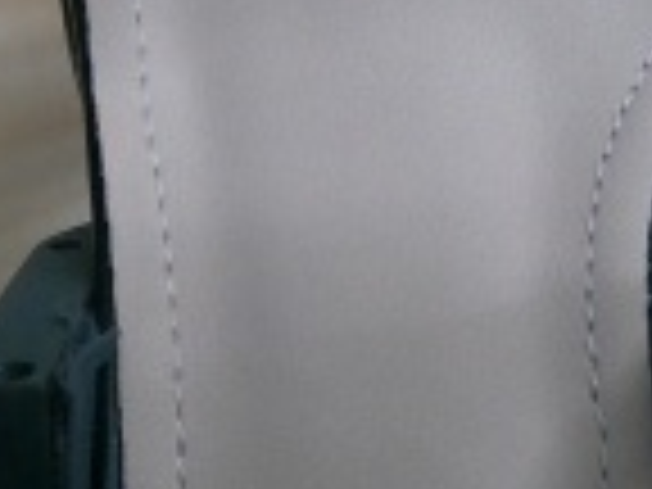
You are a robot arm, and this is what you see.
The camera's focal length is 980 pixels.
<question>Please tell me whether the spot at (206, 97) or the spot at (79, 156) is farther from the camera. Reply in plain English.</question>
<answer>As for the spot at (206, 97) and the spot at (79, 156), the farther away is the spot at (79, 156).</answer>
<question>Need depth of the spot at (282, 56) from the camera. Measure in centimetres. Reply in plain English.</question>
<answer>The distance from the camera to the spot at (282, 56) comes out to 9.6 centimeters.</answer>
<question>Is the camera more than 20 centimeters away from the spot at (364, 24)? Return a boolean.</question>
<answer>false</answer>
